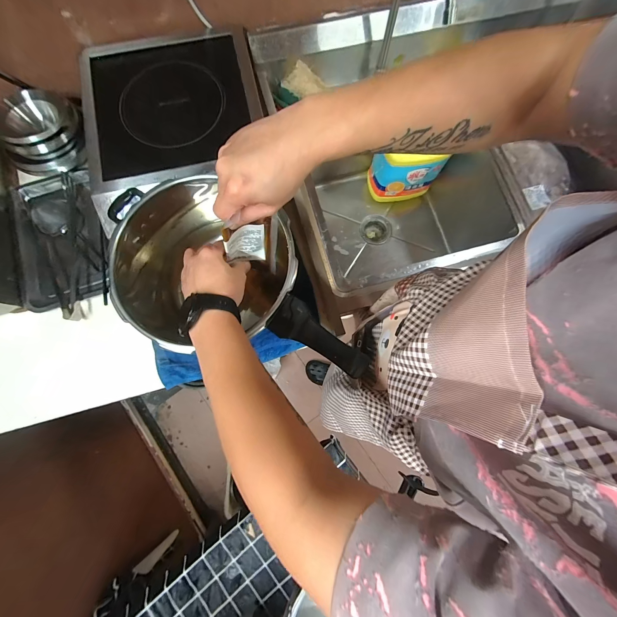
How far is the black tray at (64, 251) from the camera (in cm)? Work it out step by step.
Edge pixels: (56, 176), (70, 315)
True size ~ 30.5 cm
Size in pixels = sqrt((70 - 56)**2 + (315 - 176)**2) = 140 px
Focal length ~ 270 px
Depth = focal length * true size / size in pixels = 270 * 30.5 / 140 = 58.8 cm
